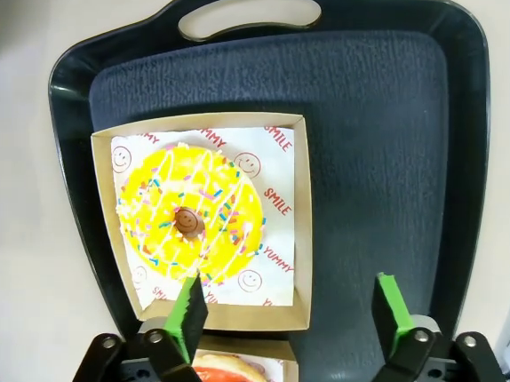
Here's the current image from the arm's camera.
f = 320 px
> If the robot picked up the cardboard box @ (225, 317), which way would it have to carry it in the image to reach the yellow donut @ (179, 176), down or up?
up
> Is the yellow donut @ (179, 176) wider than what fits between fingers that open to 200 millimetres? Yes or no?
no
